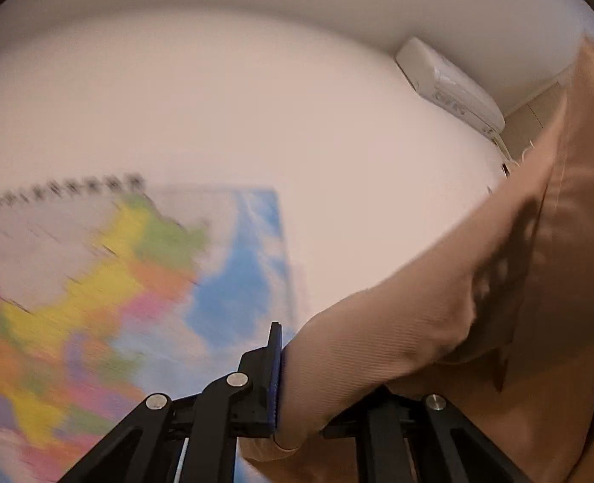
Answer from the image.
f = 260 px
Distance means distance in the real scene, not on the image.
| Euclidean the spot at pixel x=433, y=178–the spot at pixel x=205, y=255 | 71.4 cm |
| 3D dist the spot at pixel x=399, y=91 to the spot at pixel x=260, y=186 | 81.0 cm |
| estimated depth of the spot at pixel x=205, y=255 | 40.2 cm |
